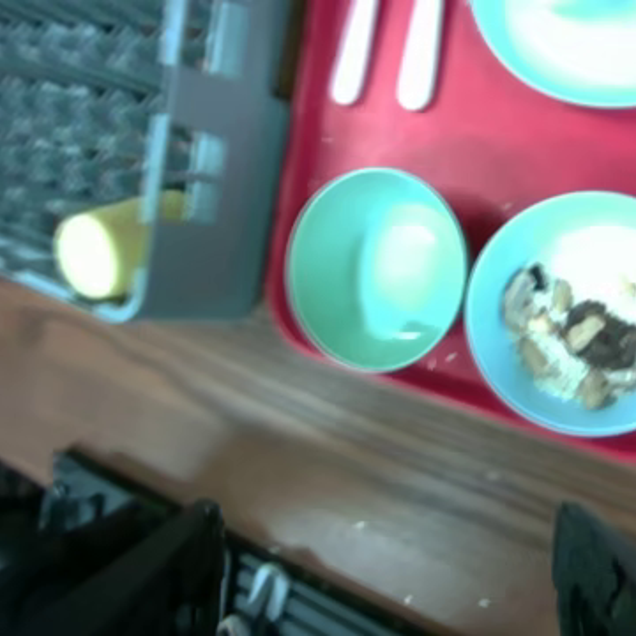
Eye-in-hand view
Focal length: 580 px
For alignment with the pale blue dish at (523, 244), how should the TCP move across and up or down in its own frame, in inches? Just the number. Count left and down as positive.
[-2.9, 0.9]
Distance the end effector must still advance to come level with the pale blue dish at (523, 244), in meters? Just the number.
0.230
